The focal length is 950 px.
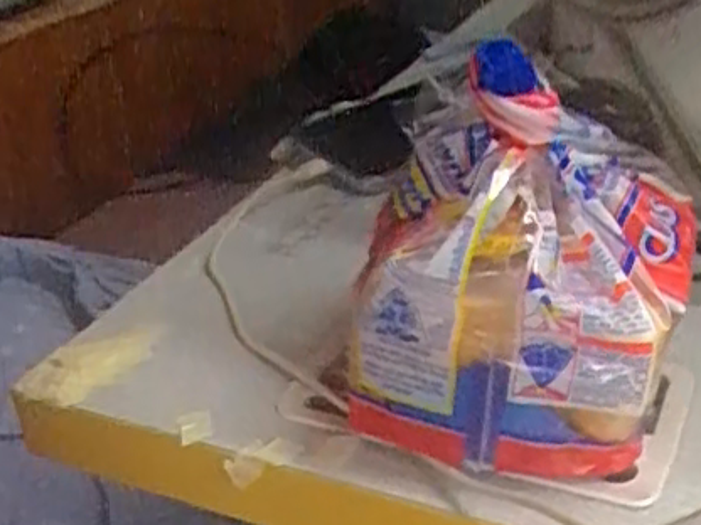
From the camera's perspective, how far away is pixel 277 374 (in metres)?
0.390

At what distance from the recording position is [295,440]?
365 mm

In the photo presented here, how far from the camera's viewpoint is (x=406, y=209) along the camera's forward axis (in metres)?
0.365

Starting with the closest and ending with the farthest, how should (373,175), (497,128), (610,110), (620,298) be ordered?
1. (620,298)
2. (497,128)
3. (610,110)
4. (373,175)

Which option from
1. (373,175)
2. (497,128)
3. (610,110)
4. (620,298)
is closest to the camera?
(620,298)

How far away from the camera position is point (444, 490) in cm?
33.0

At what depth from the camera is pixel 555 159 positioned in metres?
0.333

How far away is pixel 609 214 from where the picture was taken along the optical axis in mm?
323

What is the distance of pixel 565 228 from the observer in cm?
31.6

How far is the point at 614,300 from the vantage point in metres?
0.300

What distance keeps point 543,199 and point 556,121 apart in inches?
1.43

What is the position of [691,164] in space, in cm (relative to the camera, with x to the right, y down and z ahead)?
(17.1, -4.9, 47.1)

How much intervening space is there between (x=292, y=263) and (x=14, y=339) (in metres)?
0.347

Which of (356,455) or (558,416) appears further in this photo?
(356,455)

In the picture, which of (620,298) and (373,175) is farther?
(373,175)

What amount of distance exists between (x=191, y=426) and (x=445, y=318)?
0.123m

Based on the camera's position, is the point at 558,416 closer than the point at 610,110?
Yes

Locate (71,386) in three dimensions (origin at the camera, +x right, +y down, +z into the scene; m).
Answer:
(-0.117, 0.052, 0.401)

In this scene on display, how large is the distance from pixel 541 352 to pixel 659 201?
0.079 m

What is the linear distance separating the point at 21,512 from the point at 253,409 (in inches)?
13.86

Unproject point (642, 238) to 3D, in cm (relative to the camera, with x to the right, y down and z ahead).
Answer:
(9.9, -0.8, 32.0)

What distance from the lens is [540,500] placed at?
1.057 feet

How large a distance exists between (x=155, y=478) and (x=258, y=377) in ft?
0.185
